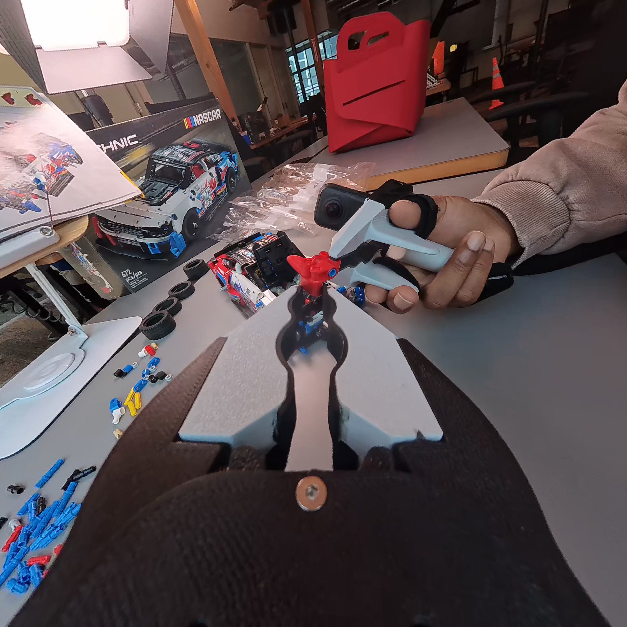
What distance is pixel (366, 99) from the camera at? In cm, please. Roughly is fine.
80 cm.
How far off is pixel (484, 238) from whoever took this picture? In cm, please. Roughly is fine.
19 cm.
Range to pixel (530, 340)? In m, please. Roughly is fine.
0.22 m.
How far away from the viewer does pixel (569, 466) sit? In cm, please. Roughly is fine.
15 cm.
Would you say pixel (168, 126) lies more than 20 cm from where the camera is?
Yep.
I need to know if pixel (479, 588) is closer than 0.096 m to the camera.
Yep.
